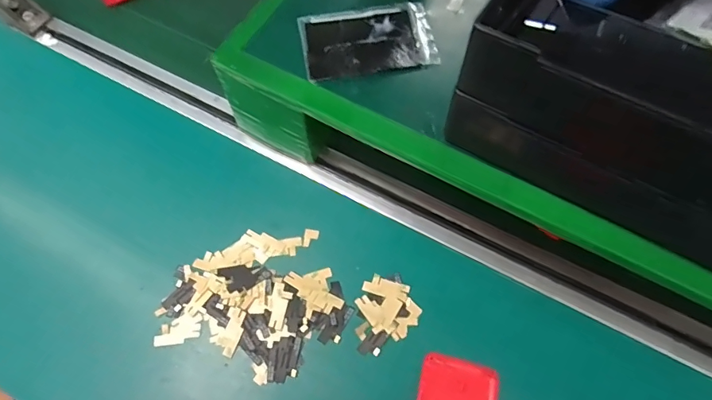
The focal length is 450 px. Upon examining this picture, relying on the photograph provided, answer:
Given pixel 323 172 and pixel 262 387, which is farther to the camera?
pixel 323 172

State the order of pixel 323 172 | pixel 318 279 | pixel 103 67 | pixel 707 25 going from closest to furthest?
pixel 707 25 < pixel 318 279 < pixel 323 172 < pixel 103 67

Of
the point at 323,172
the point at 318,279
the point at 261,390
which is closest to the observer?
the point at 261,390

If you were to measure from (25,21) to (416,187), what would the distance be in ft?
1.635

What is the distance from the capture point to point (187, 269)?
0.415m

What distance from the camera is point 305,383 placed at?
375mm

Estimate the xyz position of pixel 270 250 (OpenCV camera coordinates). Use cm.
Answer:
(-8.2, 4.9, 42.4)

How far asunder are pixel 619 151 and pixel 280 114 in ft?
0.912

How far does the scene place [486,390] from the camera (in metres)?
0.364

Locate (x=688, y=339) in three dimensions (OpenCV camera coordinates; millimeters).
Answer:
(297, 126, 412)

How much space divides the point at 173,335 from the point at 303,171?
0.647 feet

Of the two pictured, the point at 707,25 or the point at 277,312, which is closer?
the point at 707,25

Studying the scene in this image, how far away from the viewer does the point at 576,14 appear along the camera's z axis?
323 mm

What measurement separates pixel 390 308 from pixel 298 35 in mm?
251

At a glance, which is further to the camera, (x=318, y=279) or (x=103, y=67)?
(x=103, y=67)

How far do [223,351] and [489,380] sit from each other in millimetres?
225

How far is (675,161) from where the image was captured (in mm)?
328

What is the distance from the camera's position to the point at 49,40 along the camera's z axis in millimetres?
536

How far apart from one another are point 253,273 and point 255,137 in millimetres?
147

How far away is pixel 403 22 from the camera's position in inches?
15.81

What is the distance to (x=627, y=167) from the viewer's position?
0.352 m

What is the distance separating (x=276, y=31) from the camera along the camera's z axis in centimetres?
39.8

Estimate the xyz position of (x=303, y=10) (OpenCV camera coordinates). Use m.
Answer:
(-0.048, -0.167, 0.410)
